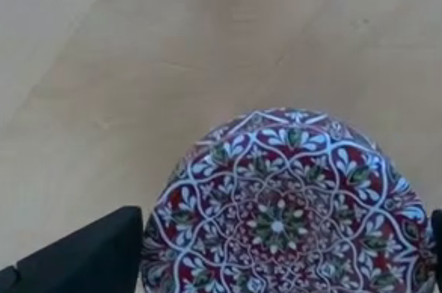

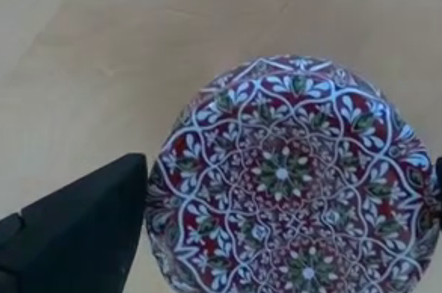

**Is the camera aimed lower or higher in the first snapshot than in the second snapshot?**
Higher.

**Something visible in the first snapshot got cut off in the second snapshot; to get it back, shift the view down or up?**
Up.

